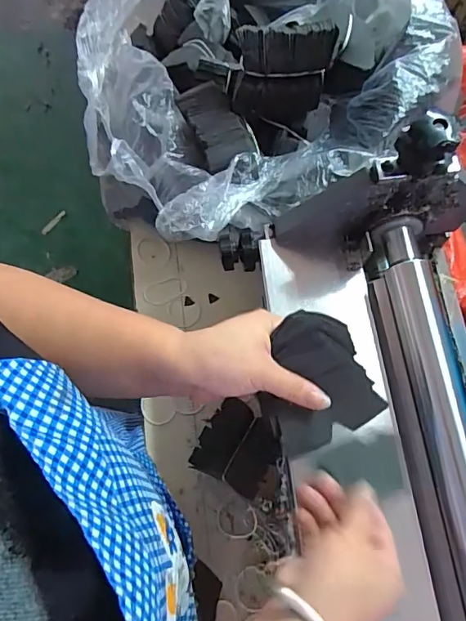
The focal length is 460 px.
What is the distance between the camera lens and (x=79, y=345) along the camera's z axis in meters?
0.34

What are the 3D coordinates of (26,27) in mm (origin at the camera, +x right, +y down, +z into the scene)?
(-725, -994, 1608)

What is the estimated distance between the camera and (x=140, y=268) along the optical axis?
672mm

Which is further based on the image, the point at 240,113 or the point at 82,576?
the point at 240,113

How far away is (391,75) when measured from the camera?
485mm

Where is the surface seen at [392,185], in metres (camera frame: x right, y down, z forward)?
(0.138, -0.109, 0.396)

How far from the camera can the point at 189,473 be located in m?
0.57

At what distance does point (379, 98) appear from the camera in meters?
0.49

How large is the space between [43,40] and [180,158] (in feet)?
4.75

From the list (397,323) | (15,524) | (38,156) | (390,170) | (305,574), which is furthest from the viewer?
(38,156)

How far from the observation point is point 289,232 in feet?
1.52

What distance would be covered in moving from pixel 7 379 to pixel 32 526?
6.8 cm

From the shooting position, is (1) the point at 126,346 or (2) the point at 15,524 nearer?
(2) the point at 15,524

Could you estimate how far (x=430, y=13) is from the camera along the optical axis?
0.49m

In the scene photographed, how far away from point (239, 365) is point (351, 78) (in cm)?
41.9

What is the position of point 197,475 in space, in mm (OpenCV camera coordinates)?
(-44, 206, 571)

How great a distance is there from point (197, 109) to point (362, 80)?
201 millimetres

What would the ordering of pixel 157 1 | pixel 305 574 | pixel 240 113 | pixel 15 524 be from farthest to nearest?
pixel 157 1
pixel 240 113
pixel 305 574
pixel 15 524

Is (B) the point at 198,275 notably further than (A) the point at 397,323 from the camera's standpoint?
Yes

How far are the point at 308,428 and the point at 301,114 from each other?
35.7 cm

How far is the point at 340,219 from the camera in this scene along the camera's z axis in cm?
43.9

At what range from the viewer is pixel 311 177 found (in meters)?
0.48

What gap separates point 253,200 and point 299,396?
0.764 ft
